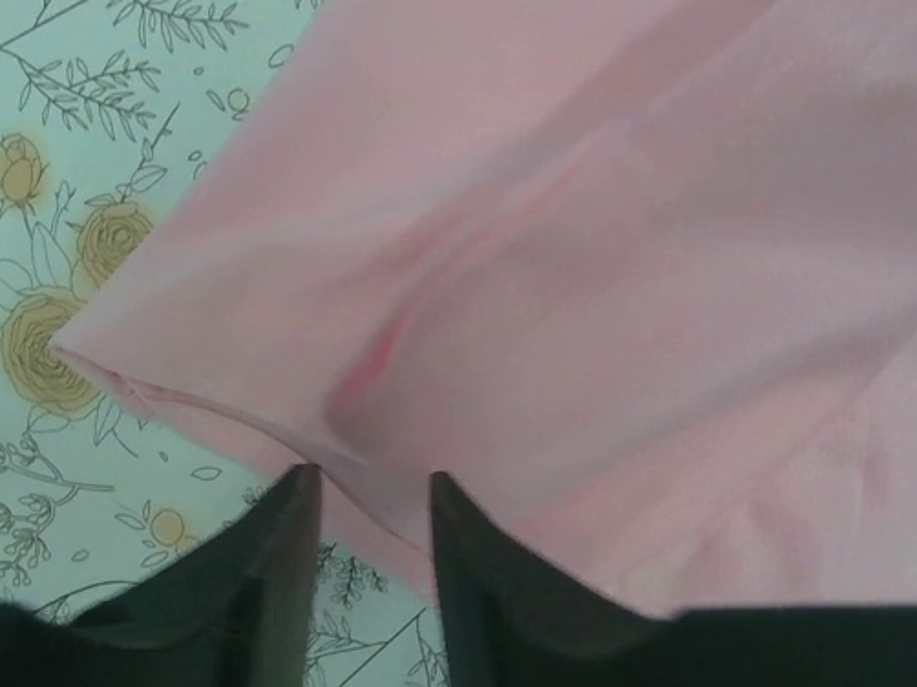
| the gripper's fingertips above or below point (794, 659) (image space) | Above. |
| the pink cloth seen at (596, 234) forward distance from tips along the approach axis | 6.4 centimetres. |
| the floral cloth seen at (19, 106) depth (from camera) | 21.0 centimetres. |
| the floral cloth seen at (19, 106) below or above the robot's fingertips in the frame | Above. |
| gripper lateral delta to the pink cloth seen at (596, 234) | Right by 5.6 centimetres. |
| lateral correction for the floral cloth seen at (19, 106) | Left. |
